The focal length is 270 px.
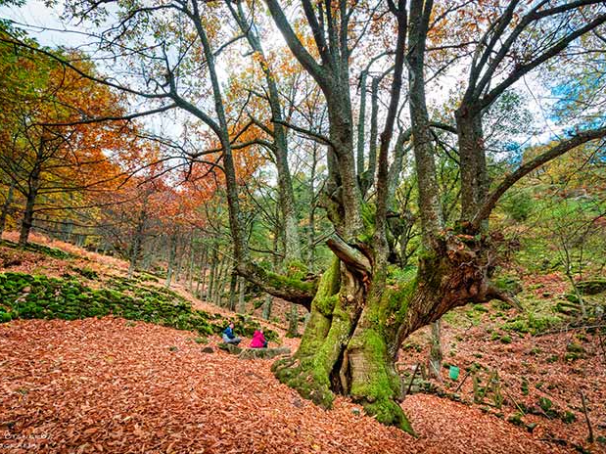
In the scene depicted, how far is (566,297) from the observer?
1254cm

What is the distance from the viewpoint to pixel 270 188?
13650 mm

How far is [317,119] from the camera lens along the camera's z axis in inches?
493

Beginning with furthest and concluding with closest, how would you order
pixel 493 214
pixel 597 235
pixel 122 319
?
pixel 493 214 → pixel 122 319 → pixel 597 235

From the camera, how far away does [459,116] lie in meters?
4.59

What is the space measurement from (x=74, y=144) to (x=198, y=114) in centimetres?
679

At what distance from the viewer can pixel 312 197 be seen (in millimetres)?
14055

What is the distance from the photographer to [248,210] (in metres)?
15.4

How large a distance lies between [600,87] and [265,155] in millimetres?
10568

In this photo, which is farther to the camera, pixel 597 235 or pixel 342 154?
pixel 597 235

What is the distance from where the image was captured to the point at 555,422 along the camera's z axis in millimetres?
7093

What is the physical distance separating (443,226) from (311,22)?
3894mm

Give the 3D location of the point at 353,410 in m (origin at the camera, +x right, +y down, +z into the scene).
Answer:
(0.72, 2.62, 3.94)

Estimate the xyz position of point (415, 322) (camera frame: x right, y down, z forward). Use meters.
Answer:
(1.91, 1.63, 4.74)

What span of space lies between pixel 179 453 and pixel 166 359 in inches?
127

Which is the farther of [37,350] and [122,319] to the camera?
[122,319]

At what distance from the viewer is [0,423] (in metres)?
2.32

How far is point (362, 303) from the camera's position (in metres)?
4.97

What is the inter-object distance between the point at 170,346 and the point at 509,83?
791cm

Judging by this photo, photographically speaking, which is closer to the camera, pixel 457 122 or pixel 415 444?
pixel 415 444

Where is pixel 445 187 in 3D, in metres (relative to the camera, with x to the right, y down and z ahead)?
(5.40, -1.51, 10.55)

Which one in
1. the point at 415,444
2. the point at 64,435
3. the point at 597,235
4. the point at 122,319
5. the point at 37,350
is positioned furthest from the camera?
the point at 122,319

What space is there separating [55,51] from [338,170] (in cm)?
564
